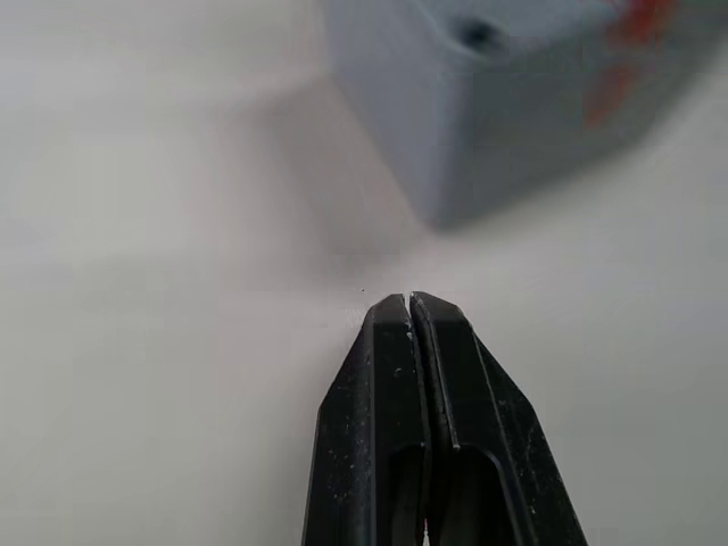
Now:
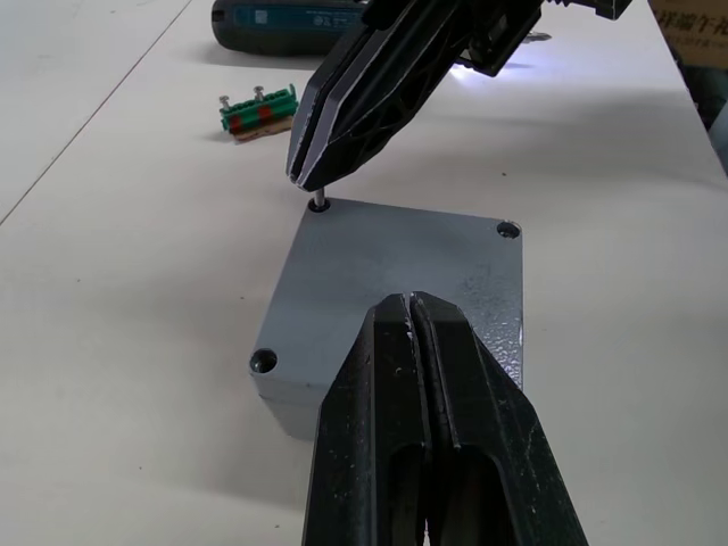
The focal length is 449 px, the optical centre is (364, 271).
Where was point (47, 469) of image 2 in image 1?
[43, 250]
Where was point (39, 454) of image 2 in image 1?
[31, 234]
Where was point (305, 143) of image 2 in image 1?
moved
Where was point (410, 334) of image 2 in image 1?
on the gripper
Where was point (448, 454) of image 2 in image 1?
on the gripper
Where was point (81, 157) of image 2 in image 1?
out of view
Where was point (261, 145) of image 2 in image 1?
out of view
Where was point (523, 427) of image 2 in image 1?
on the gripper
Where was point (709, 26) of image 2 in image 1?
out of view
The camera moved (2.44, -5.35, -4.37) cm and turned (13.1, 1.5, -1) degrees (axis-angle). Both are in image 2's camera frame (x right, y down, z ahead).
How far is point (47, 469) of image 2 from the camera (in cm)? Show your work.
In image 1: (43, 250)
Lens distortion: too large to triangulate
Depth by eye ≈ 16.5 cm
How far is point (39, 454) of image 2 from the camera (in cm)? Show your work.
In image 1: (31, 234)
Lens distortion: too large to triangulate
Depth by eye ≈ 16.8 cm
